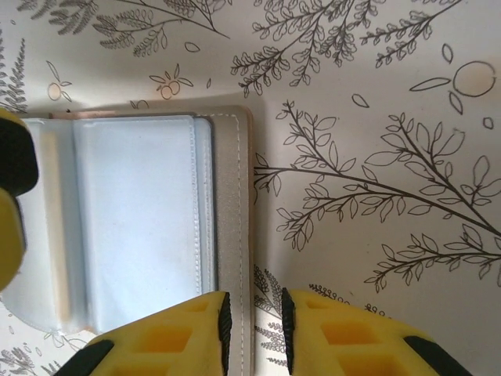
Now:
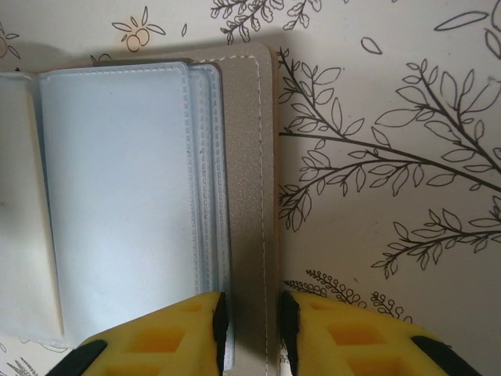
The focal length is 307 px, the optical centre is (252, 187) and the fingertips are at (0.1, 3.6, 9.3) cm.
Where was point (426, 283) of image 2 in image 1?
[410, 297]
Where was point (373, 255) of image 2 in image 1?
[366, 272]
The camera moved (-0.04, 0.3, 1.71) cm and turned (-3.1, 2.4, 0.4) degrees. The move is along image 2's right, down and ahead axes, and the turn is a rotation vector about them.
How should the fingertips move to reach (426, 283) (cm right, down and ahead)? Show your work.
Match in image 1: (410, 297)
Lens distortion: small
With the camera's turn undone = (410, 297) rotated by (3.1, -2.4, -0.4) degrees = (392, 276)
Disparity in x = 392 - 426 = -34 px
Pixels from centre = 392 - 252 = 140 px
Depth = (focal length · move right - pixels from centre · move ahead) / disparity = (307 · (-0.04) - 140 · 1.71) / (-34) = (-12.28 - 239.4) / (-34) = -251.68 / (-34) = 7.4 cm
Right of the camera = (x - centre x) · depth / focal length = (426 - 252) · 7.4 / 307 = 4.2 cm
Down from the camera = (y - centre y) · depth / focal length = (283 - 187) · 7.4 / 307 = 2.3 cm
Offset = (right, down, depth) - fingertips = (4.2, 2.3, 7.4) - (0.1, 3.6, 9.3) = (4.1, -1.3, -1.9) cm
Is that point where the fingertips would close? no
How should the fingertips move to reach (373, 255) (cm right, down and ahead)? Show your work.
Match in image 1: (366, 272)
Lens distortion: small
With the camera's turn undone = (366, 272) rotated by (3.1, -2.4, -0.4) degrees = (351, 253)
Disparity in x = 351 - 373 = -22 px
Pixels from centre = 351 - 252 = 99 px
Depth = (focal length · move right - pixels from centre · move ahead) / disparity = (307 · (-0.04) - 99 · 1.71) / (-22) = (-12.28 - 169.29) / (-22) = -181.57 / (-22) = 8.3 cm
Right of the camera = (x - centre x) · depth / focal length = (373 - 252) · 8.3 / 307 = 3.3 cm
Down from the camera = (y - centre y) · depth / focal length = (255 - 187) · 8.3 / 307 = 1.8 cm
Offset = (right, down, depth) - fingertips = (3.3, 1.8, 8.3) - (0.1, 3.6, 9.3) = (3.2, -1.8, -1.0) cm
Is that point where the fingertips would close? no
